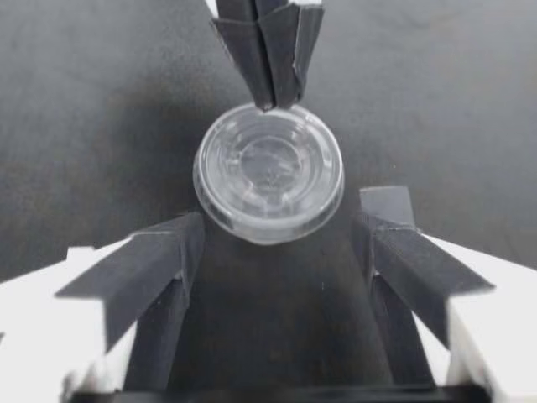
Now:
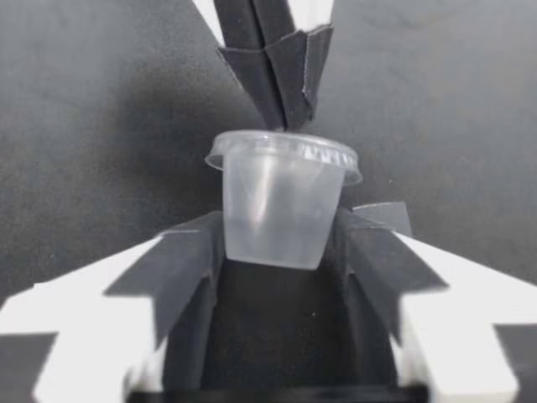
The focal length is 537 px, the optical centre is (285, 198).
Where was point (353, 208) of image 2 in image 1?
[358, 193]
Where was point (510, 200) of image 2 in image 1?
[509, 189]
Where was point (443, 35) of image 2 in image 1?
[445, 33]
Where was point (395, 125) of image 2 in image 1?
[399, 116]
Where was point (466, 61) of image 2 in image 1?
[468, 58]
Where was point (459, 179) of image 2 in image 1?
[460, 168]
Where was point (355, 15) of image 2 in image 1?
[361, 12]
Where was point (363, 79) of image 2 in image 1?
[369, 71]
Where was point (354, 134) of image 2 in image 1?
[359, 123]
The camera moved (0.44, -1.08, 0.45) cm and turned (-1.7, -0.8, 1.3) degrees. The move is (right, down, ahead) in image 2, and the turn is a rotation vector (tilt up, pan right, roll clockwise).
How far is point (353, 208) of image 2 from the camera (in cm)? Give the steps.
In image 1: (358, 193)
Lens distortion: small
Corrected for the turn = (358, 193) rotated by (1.7, 0.8, -1.3) degrees = (365, 175)
Shift in y = 175 - 208 = -33 px
Pixels from centre = 175 - 198 = -23 px
Depth = (focal length × move down - pixels from centre × move ahead) / shift = (537 × (-1.08) - (-23) × 0.45) / (-33) = (-579.96 - (-10.35)) / (-33) = -569.61 / (-33) = 17.3 cm
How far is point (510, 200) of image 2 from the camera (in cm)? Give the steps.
In image 1: (509, 189)
Lens distortion: small
Corrected for the turn = (509, 189) rotated by (1.7, 0.8, -1.3) degrees = (518, 168)
Shift in y = 168 - 200 = -32 px
Pixels from centre = 168 - 198 = -30 px
Depth = (focal length × move down - pixels from centre × move ahead) / shift = (537 × (-1.08) - (-30) × 0.45) / (-32) = (-579.96 - (-13.5)) / (-32) = -566.46 / (-32) = 17.7 cm
